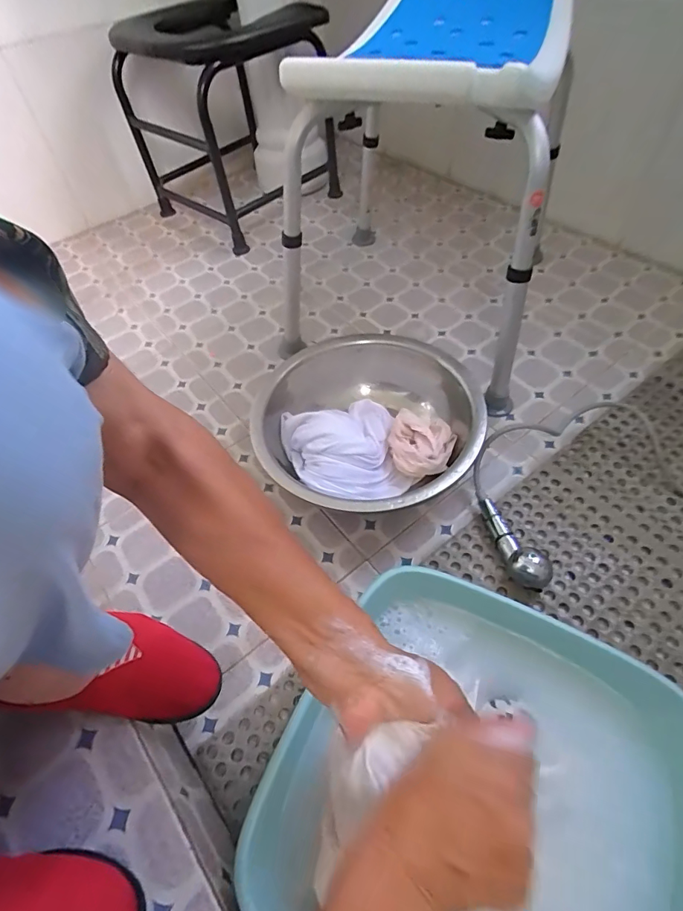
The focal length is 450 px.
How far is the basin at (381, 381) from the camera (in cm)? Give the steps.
Edge pixels: (249, 427), (486, 426)
Real span: about 35.6 cm
Span in pixels = sqrt((486 - 249)^2 + (427 - 426)^2) = 237 px
Depth = focal length * real span / span in pixels = 450 * 35.6 / 237 = 67.6 cm
